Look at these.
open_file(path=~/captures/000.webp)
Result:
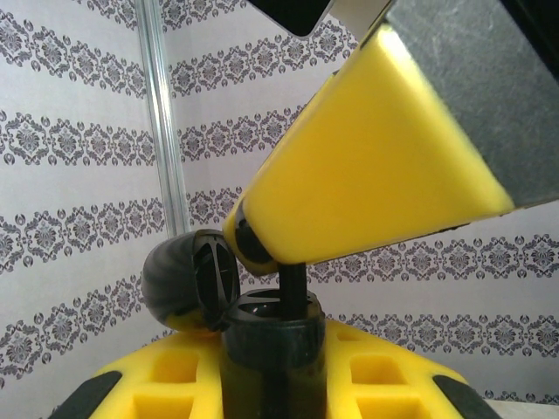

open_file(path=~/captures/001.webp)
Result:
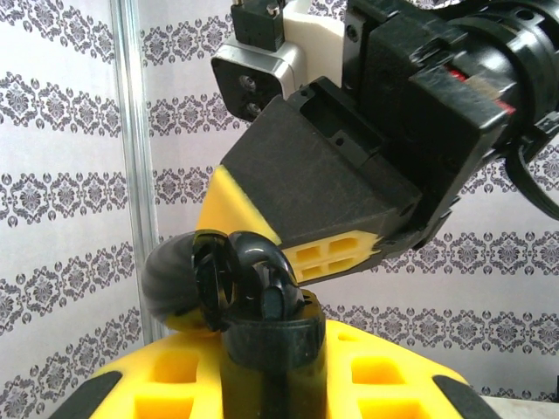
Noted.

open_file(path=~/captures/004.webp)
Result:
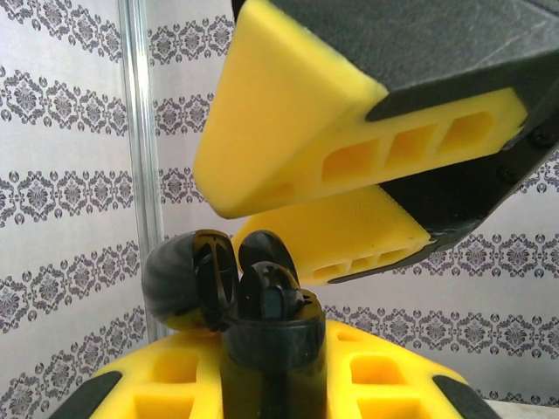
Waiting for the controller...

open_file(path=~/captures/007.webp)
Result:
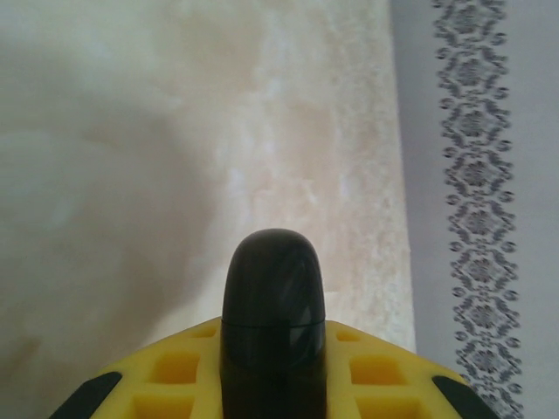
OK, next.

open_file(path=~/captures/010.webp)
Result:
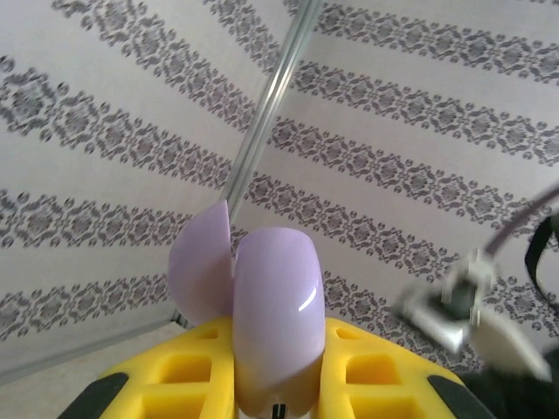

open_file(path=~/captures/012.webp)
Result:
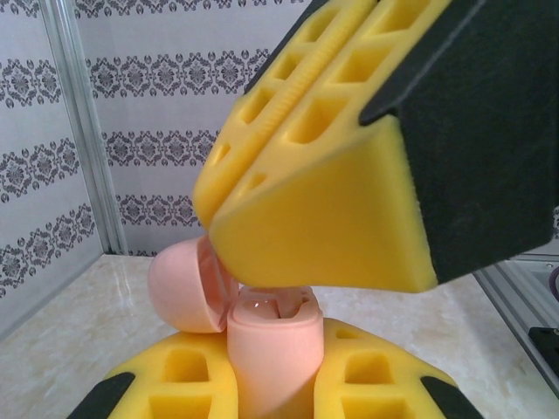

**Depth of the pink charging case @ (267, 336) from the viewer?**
6.3 centimetres.

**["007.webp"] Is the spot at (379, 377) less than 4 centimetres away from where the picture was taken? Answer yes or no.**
No.

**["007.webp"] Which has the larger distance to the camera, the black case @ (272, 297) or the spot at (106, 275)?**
The spot at (106, 275).

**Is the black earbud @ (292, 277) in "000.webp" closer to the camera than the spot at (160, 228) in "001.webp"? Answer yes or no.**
Yes.

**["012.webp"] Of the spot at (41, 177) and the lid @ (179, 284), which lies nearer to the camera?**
The lid @ (179, 284).

